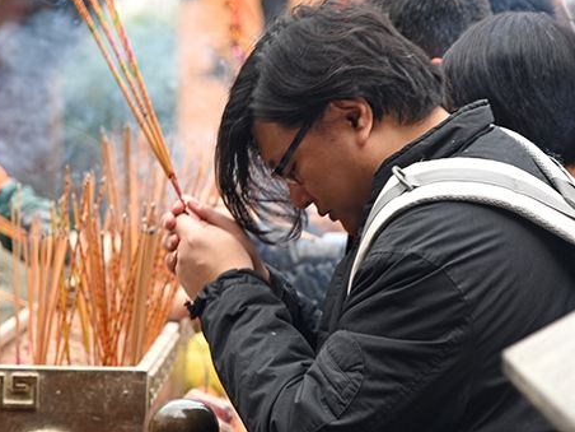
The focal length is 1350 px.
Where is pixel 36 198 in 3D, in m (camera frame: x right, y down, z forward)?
(-0.72, -0.05, 3.87)

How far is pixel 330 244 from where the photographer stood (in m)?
3.57

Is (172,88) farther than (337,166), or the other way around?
(172,88)

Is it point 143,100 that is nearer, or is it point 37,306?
point 143,100

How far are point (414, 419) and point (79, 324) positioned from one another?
5.60 feet

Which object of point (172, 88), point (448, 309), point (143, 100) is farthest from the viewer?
point (172, 88)

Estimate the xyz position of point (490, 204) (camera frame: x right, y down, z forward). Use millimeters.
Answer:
(255, -14, 1697)

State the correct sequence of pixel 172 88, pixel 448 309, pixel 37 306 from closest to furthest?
1. pixel 448 309
2. pixel 37 306
3. pixel 172 88

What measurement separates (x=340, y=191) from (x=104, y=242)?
1.14 metres

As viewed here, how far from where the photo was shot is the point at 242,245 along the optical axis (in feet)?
6.59

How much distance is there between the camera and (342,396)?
1.65m

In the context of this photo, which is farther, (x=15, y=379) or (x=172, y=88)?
(x=172, y=88)

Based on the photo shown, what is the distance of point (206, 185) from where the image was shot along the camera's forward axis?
337 centimetres

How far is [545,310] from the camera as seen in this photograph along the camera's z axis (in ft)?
5.59

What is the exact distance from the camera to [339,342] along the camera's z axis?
1691mm

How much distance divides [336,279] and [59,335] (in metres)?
1.15

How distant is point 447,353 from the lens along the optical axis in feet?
5.35

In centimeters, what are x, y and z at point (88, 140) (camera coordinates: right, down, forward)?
(-62, -24, 423)

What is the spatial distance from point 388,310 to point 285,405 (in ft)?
0.61

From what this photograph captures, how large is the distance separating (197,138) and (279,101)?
2.05 m

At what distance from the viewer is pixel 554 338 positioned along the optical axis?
44.3 inches

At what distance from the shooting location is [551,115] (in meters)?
2.38

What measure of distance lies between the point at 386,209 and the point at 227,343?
294 mm
